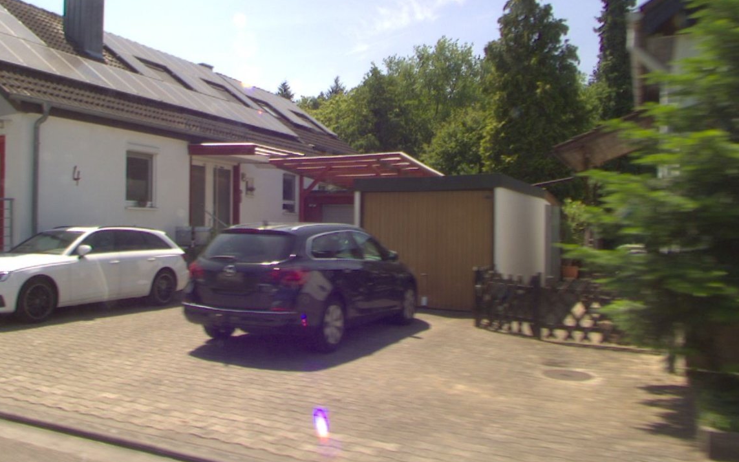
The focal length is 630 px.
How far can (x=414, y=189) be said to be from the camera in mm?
12172

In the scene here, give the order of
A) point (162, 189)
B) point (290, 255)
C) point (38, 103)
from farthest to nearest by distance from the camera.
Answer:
point (162, 189) → point (38, 103) → point (290, 255)

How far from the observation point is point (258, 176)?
61.5ft

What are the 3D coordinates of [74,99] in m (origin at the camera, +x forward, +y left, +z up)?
(11.91, 5.88, 2.52)

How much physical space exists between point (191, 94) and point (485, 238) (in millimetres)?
10309

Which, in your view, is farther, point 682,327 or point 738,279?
point 682,327

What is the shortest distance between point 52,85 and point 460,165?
97.3ft

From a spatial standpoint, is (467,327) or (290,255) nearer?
(290,255)

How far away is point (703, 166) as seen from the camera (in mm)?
4885

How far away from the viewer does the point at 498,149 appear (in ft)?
82.8

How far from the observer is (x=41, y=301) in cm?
897

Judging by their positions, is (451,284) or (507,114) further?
(507,114)

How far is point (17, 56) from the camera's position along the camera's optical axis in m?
11.5

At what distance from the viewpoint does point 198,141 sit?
1576cm

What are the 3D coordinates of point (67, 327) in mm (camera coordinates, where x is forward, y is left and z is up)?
(8448, 4227, -1303)

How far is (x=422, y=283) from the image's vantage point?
12265mm

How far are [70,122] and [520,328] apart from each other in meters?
9.14

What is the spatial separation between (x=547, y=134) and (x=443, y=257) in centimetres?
1410

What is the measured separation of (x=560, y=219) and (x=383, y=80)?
209 ft

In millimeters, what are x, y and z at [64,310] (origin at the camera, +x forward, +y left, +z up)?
(9987, 5060, -1289)

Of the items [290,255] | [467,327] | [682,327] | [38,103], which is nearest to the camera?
[682,327]

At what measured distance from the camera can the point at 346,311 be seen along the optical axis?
25.9ft

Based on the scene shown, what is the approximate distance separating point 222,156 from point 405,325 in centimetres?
824
